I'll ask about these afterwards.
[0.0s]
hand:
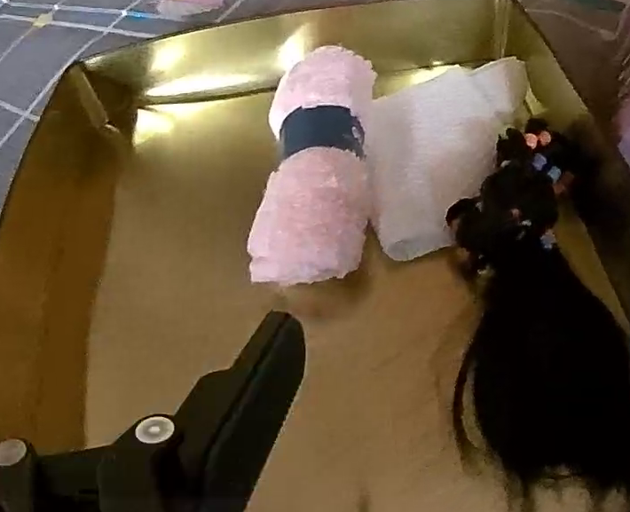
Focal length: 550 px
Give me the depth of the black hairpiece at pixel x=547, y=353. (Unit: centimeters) Around 20.1 centimeters.
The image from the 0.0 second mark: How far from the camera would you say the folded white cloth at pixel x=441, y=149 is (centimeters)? Around 25.5 centimeters.
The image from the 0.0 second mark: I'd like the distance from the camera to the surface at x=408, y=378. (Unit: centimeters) Around 21.5 centimeters.
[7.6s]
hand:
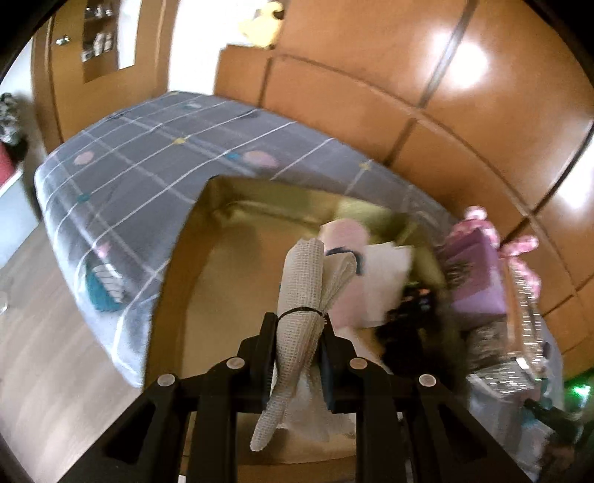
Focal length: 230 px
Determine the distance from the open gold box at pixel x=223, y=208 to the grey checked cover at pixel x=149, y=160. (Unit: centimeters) Around 19.2 centimeters.
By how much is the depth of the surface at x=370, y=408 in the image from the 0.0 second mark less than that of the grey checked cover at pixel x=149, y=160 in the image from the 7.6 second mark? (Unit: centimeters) 9.0 centimeters.
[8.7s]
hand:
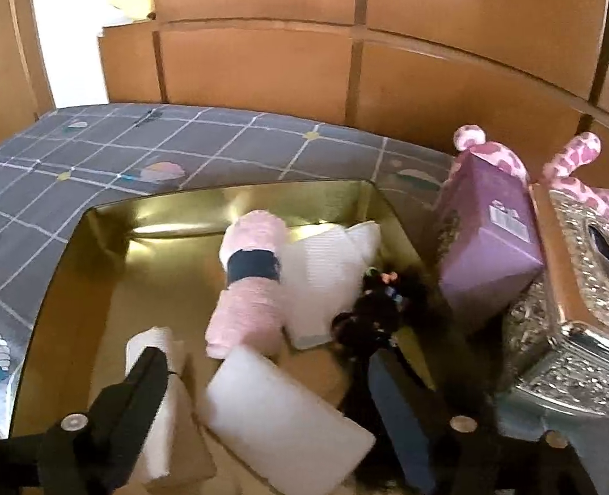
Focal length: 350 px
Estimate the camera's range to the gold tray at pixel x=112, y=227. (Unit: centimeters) Around 30.1 centimeters.
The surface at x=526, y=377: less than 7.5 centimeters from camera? No.
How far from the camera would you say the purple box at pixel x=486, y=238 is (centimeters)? Around 20.0 centimeters.
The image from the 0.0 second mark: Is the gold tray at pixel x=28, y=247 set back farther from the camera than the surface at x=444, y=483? Yes.
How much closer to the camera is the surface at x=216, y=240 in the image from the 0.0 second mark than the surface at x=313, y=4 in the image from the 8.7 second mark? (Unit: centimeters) 16.8 centimeters.
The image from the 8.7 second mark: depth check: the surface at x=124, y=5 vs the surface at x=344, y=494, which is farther The surface at x=124, y=5.
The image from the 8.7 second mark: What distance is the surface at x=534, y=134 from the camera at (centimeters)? Around 44.3 centimeters.
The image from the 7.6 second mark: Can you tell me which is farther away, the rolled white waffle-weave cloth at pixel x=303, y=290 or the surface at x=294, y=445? The surface at x=294, y=445.
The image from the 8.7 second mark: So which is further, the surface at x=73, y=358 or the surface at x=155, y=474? The surface at x=73, y=358.
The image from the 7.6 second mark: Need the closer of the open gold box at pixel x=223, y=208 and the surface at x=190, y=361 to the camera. The surface at x=190, y=361.
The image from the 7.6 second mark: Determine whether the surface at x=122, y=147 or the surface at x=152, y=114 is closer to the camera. The surface at x=122, y=147.
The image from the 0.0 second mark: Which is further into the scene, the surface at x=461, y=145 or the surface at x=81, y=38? The surface at x=81, y=38.
